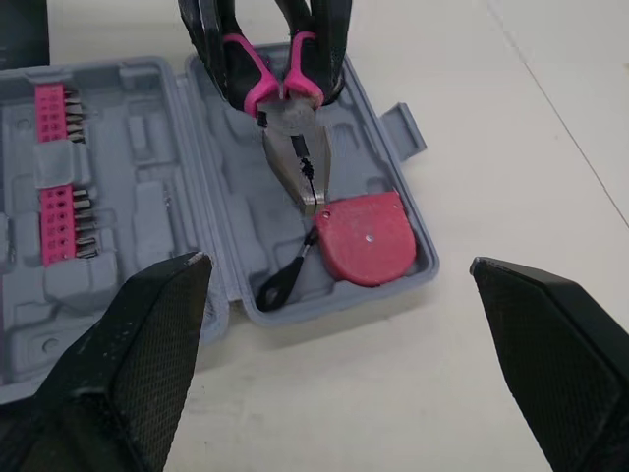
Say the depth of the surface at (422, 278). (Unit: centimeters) 22.2 cm
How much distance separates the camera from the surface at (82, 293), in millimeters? 194 mm
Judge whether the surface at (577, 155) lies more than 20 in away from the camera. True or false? false
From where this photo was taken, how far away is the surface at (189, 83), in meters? 0.253 m
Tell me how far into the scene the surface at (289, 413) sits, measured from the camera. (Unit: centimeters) 20.6 cm
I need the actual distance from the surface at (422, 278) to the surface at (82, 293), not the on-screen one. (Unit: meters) 0.183 m
